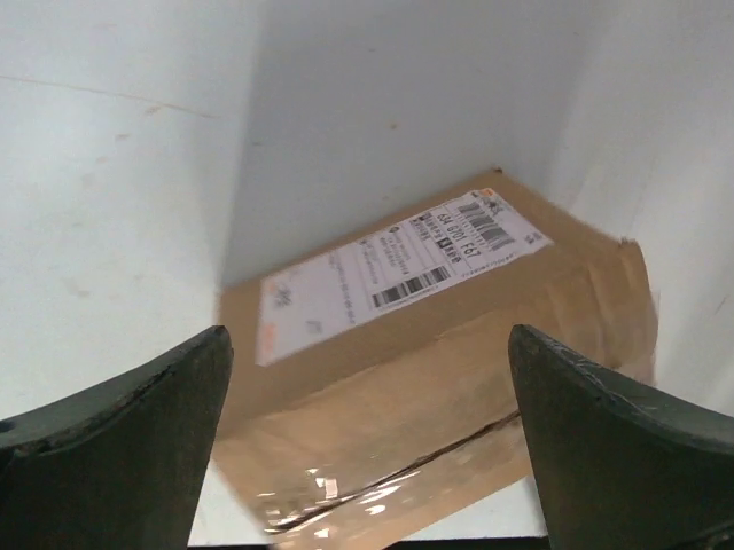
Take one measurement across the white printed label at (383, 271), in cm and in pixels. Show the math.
Real span ≈ 13.0 cm
Edges: (259, 324), (520, 214)
Apparent span = √((520 − 259)² + (324 − 214)²) = 283 px
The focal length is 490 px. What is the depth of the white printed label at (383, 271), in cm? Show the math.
Distance = focal length × real span / apparent span = 490 × 13.0 / 283 = 22.5 cm
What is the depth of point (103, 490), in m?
0.078
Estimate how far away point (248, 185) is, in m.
0.252
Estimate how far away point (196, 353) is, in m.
0.119
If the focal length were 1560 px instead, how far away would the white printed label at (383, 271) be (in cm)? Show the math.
Distance = focal length × real span / apparent span = 1560 × 13.0 / 283 = 71.7 cm
